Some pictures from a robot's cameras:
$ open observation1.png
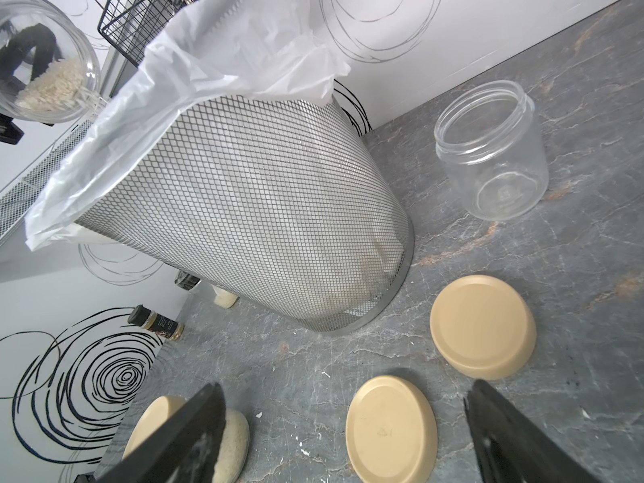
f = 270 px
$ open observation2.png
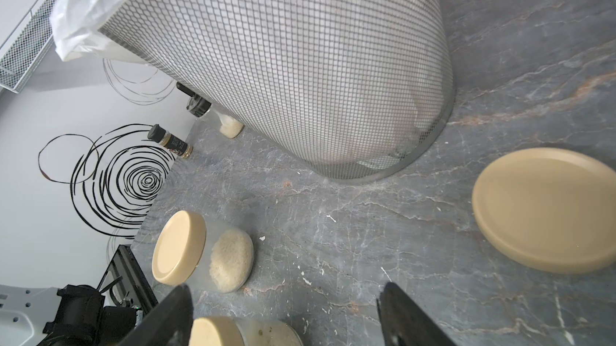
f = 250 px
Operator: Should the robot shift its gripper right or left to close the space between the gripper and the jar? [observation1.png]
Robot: right
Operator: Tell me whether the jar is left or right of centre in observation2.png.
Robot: left
